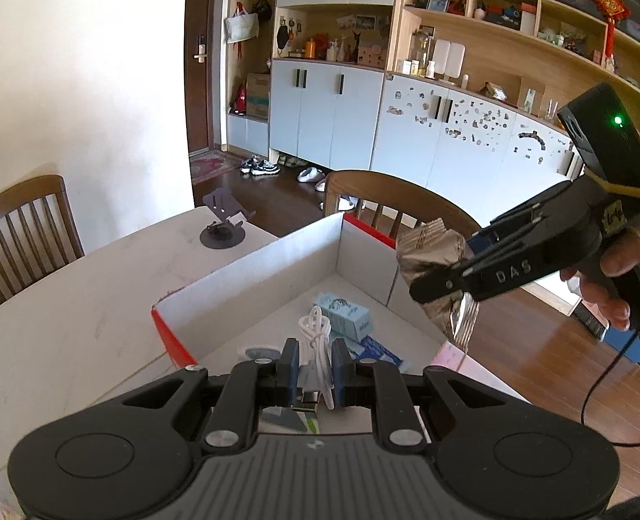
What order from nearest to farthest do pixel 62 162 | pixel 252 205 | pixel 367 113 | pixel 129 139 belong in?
pixel 62 162 → pixel 129 139 → pixel 367 113 → pixel 252 205

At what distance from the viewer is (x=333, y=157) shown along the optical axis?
7.433ft

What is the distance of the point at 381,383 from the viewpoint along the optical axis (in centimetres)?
8.4

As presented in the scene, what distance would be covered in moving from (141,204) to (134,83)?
51.1cm

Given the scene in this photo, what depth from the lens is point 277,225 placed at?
2.02 m

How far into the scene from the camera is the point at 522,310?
1.59 metres

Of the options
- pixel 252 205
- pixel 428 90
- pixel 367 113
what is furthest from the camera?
pixel 252 205

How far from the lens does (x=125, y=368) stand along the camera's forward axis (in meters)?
0.32

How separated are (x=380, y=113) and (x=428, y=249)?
1908 mm

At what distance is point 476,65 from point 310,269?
1.95 meters

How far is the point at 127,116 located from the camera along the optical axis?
921mm

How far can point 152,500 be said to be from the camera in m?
0.04

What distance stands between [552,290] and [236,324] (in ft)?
6.58

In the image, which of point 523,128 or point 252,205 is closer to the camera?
point 523,128

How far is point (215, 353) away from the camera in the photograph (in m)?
0.36

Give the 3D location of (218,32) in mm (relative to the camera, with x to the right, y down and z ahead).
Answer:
(-937, -2147, 2255)

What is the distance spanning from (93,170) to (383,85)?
1679 millimetres

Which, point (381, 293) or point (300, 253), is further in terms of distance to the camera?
point (381, 293)

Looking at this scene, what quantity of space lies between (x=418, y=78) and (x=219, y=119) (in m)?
2.04

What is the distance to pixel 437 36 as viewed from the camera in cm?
158.6

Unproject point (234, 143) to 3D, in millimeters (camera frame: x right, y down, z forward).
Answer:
(-844, -1172, 2908)

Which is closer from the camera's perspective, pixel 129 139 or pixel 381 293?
pixel 381 293

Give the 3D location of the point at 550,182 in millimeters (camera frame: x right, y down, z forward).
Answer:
(1269, -440, 1345)
